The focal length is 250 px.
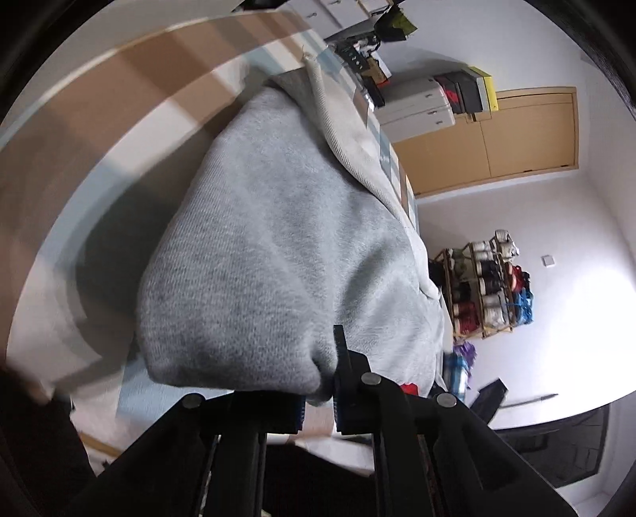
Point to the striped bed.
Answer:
[167,72]

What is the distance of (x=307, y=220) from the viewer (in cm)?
13.6

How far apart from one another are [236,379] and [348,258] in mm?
114

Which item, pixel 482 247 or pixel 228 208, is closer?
pixel 228 208

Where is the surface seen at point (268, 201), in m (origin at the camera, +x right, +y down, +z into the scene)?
(-0.024, -0.037, 0.123)

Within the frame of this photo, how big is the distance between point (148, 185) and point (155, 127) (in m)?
0.038

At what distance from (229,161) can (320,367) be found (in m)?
0.099

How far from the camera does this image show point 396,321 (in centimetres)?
18.3

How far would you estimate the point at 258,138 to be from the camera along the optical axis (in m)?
0.131

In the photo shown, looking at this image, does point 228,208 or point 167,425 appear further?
point 228,208

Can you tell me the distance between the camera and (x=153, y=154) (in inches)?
4.02

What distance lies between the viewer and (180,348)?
0.205 ft

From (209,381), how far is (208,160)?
93 mm

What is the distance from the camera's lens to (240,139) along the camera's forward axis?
0.119 m

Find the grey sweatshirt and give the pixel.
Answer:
(278, 247)

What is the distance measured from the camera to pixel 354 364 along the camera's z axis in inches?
3.36

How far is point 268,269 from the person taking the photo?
0.082 m

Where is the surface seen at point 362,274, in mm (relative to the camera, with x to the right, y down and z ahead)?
(32, 2, 167)

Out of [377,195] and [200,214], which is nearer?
[200,214]
